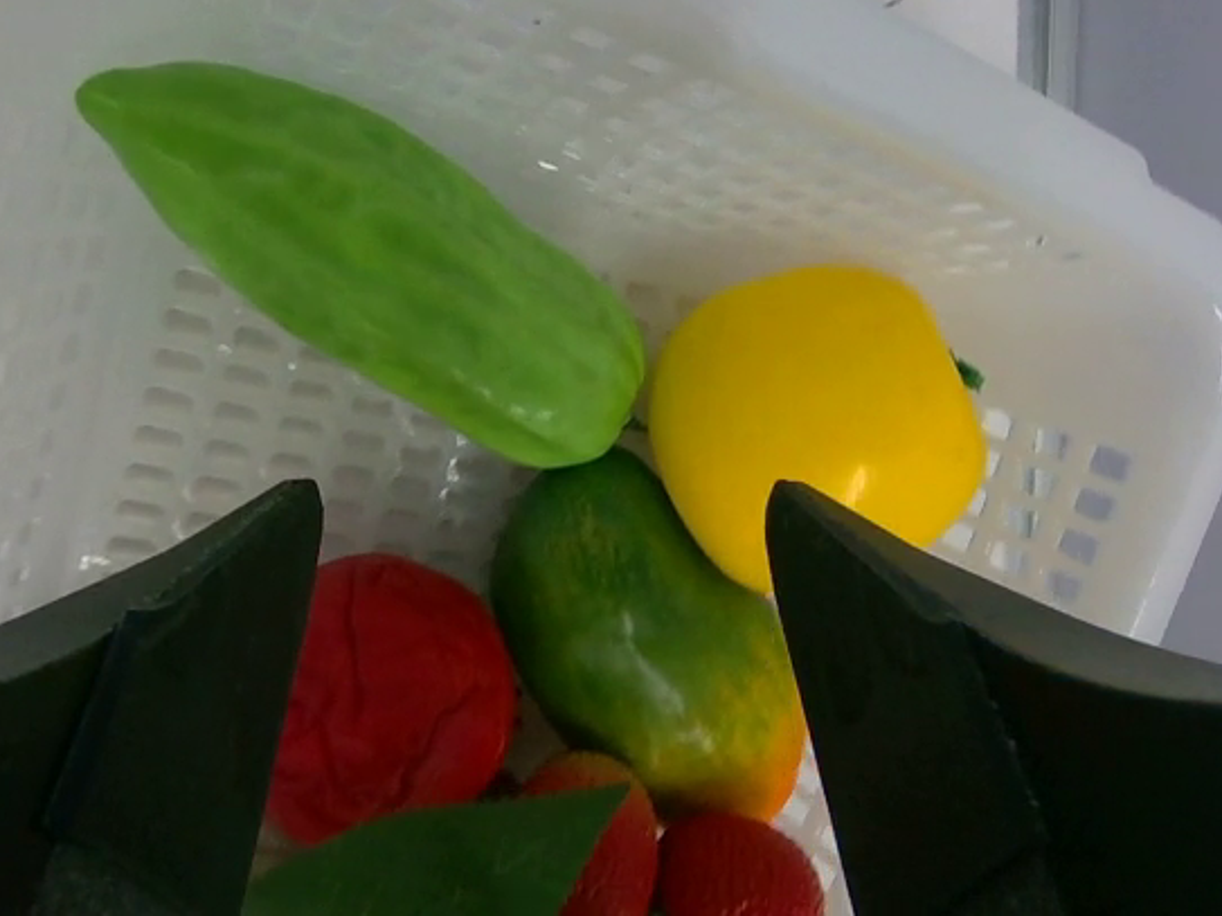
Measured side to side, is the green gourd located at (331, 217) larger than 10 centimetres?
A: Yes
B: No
B
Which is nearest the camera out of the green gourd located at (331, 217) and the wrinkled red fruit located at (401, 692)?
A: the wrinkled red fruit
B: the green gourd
B
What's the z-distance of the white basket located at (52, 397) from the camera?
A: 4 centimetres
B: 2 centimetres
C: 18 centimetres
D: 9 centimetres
C
